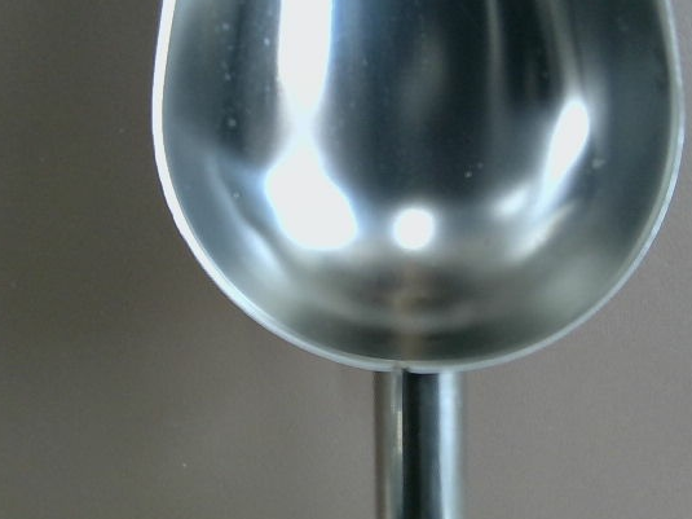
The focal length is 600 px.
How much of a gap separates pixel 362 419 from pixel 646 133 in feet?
0.41

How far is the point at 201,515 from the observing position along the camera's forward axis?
213 mm

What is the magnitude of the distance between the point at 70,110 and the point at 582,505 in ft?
0.71

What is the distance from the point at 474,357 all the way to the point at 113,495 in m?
0.15

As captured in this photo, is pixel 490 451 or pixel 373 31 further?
pixel 490 451

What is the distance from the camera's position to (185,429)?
0.20m

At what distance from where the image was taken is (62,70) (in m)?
0.18

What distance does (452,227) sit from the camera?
13.3cm

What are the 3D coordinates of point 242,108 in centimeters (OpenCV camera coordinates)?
(-2.2, -3.3, 13.0)

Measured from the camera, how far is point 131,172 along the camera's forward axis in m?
0.18

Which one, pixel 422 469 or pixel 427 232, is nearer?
pixel 422 469

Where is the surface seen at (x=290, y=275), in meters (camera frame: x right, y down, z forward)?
(-0.012, 0.003, 0.129)

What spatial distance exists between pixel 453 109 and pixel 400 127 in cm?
1.3

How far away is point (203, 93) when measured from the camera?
0.417 ft

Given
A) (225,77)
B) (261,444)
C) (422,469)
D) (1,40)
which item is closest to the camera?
(422,469)

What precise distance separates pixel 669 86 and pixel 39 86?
0.564 feet

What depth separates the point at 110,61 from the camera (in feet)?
0.58

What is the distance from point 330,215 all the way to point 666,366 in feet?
0.45

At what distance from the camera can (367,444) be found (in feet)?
0.68

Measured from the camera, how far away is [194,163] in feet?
0.41

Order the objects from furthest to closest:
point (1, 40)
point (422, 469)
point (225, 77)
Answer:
point (1, 40) → point (225, 77) → point (422, 469)

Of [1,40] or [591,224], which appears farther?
[1,40]

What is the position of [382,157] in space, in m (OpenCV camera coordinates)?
(0.008, -0.023, 0.134)
